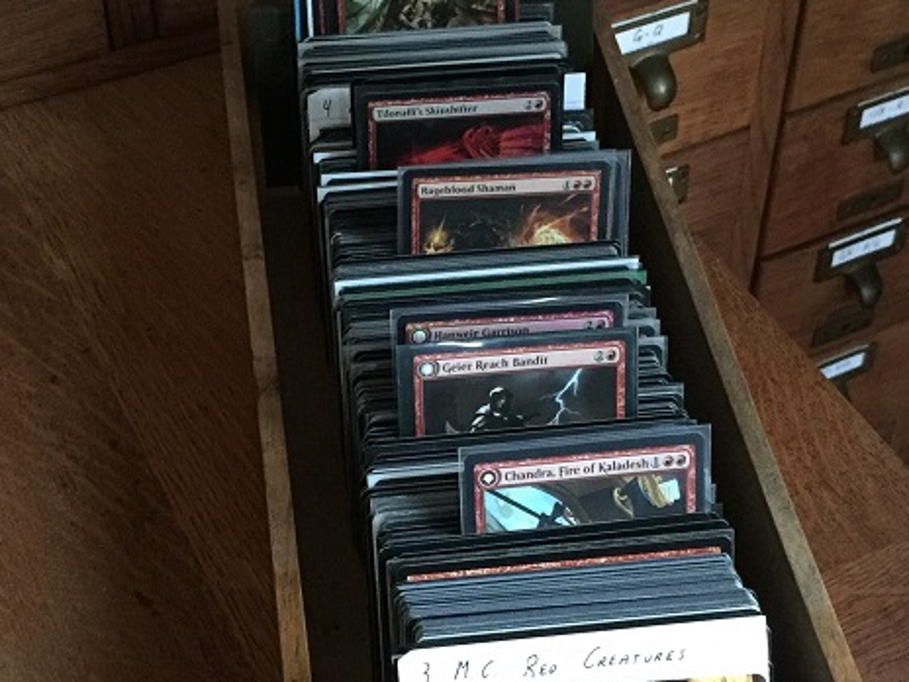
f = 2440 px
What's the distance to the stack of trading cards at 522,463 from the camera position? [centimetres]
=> 69.0 centimetres, roughly.
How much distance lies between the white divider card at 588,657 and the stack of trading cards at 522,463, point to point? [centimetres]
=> It comes to 6.0 centimetres.
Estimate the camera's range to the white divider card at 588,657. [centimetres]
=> It's roughly 67.0 centimetres from the lens.
